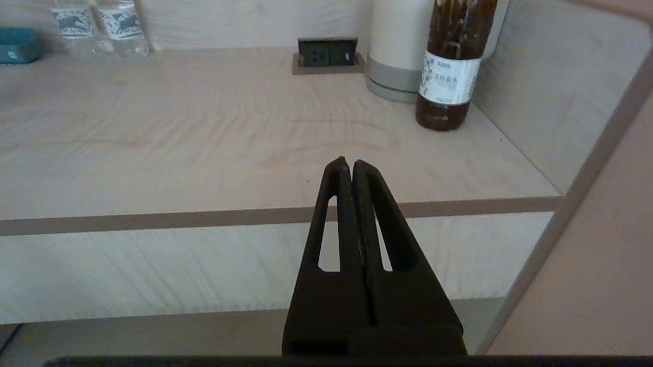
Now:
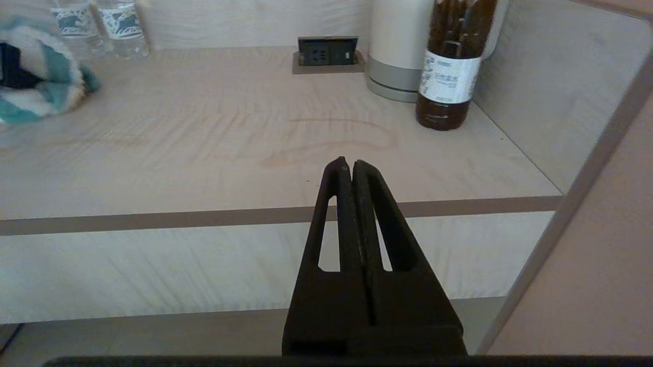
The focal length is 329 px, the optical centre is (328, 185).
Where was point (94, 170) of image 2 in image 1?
[95, 170]
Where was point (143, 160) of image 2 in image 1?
[143, 161]
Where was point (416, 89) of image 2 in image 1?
[416, 90]
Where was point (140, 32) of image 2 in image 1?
[140, 32]
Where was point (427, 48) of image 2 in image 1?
[427, 49]
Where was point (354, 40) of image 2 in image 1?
[354, 40]
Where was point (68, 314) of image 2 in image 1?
[68, 314]
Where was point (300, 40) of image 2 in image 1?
[300, 40]
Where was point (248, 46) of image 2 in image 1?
[248, 47]
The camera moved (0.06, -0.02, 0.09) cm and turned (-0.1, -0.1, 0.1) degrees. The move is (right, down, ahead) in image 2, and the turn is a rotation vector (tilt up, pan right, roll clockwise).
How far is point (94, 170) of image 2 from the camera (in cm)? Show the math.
Same point in image 1: (95, 170)
Lens distortion: small
With the camera's turn undone = (95, 170) rotated by (0.1, 0.1, -0.1) degrees = (96, 170)
Shift in x = 96 - 94 = 2 px, too small to triangulate
Depth by eye ~ 35.0 cm
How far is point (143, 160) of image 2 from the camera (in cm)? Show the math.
Same point in image 1: (143, 161)
Lens distortion: small
With the camera's turn undone = (143, 161) rotated by (0.1, 0.1, -0.1) degrees = (144, 161)
Shift in x = 144 - 143 = 1 px, too small to triangulate
Depth by eye ~ 36.3 cm
